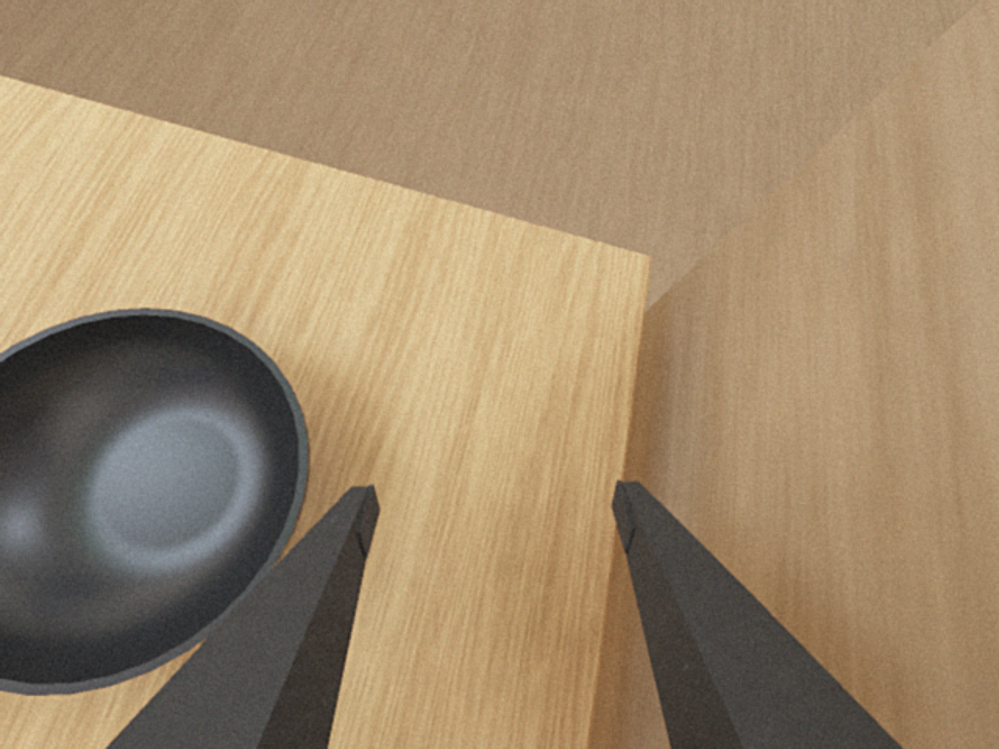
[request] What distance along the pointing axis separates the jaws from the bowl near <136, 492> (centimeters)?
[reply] Roughly 3 centimeters
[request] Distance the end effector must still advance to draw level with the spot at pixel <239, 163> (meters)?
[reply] Roughly 0.17 meters
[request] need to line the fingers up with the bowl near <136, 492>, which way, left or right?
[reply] Left
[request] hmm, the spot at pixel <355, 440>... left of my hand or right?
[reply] Left
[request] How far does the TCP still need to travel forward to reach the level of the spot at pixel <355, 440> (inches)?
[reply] Roughly 2 inches
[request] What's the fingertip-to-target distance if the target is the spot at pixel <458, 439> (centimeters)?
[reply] Roughly 7 centimeters
